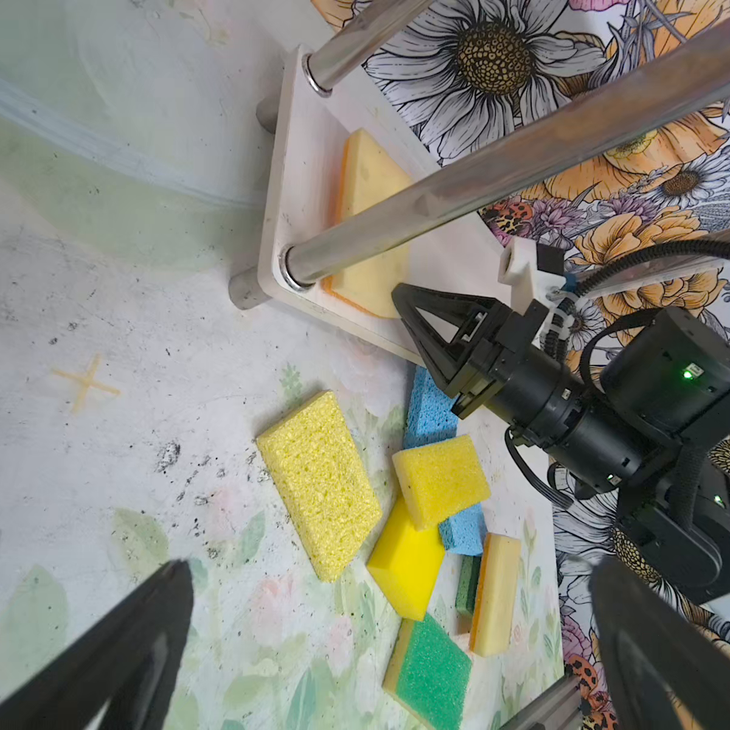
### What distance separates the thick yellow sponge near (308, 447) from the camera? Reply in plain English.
It's roughly 12.5 inches from the lens.

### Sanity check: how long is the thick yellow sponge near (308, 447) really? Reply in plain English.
It's about 4.8 inches long.

